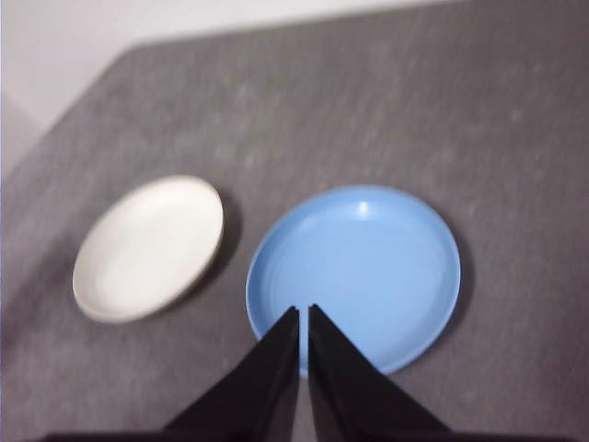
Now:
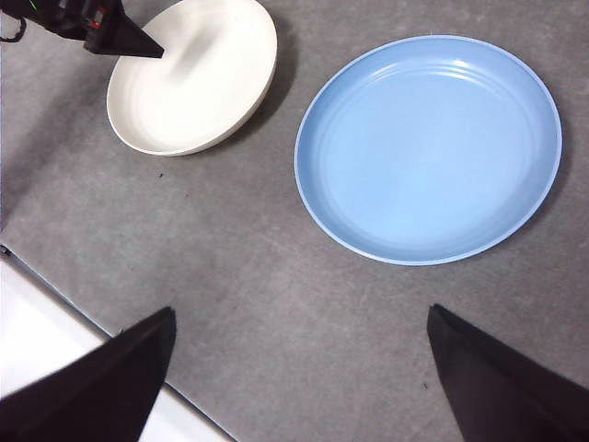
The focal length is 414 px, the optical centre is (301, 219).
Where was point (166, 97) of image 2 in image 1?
[128, 267]
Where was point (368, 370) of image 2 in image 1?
out of view
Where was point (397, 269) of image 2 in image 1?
hidden
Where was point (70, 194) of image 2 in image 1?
[34, 373]
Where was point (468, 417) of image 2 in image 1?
on the gripper
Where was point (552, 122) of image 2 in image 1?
[446, 239]
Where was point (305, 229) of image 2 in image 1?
hidden
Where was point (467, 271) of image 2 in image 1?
[411, 377]
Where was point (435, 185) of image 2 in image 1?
[370, 304]
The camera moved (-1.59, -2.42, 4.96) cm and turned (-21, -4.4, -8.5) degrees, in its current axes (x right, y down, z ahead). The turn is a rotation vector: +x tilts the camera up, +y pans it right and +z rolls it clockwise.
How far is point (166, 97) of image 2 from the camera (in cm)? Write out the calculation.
In image 1: (128, 267)
Lens distortion: small
Without the rotation = (128, 267) rotated by (21, 4.4, 8.5) degrees = (165, 90)
Disparity in y = 90 - 97 = -7 px, too small to triangulate
Estimated depth ~ 45.2 cm
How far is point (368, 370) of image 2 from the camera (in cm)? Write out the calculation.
In image 1: out of view, so can't triangulate
Estimated depth ~ 30.2 cm
